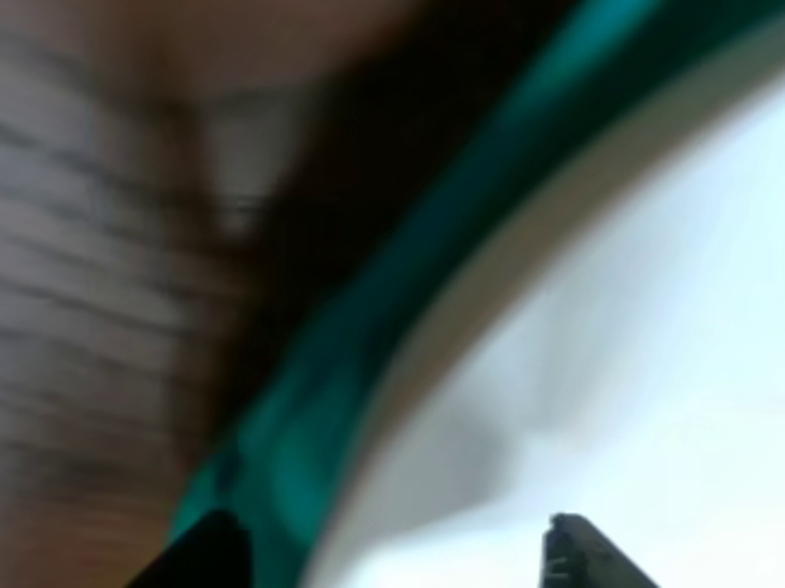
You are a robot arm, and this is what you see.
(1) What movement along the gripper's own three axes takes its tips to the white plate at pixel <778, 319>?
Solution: Right by 5.4 cm; up by 1.9 cm; forward by 2.3 cm.
